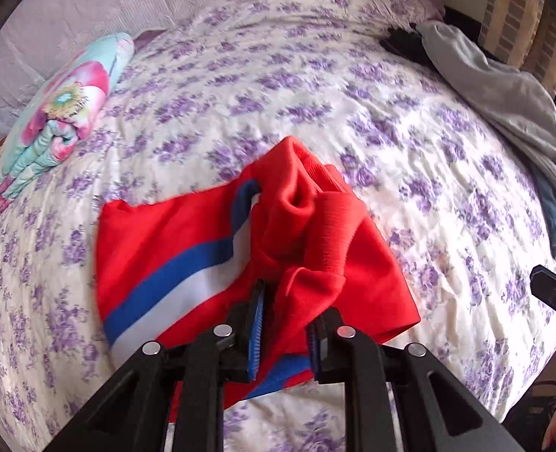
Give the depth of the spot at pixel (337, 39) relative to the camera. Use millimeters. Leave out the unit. 380
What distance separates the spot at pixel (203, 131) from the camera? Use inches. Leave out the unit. 10.1
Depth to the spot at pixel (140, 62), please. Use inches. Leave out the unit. 16.1
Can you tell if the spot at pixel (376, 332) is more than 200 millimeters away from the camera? No.
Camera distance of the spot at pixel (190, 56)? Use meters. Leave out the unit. 0.401
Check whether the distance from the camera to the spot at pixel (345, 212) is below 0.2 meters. Yes.
